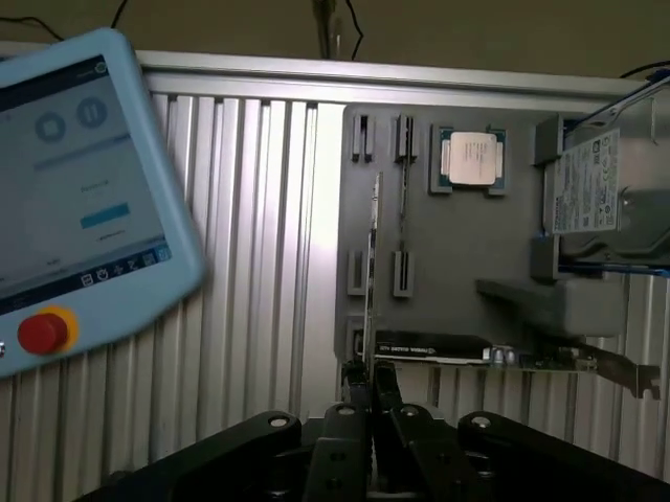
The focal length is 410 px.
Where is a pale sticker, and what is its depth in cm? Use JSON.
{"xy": [587, 167], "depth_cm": 27.5}
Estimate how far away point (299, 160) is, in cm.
35.0
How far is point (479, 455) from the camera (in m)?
0.098
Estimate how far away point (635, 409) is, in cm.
35.1
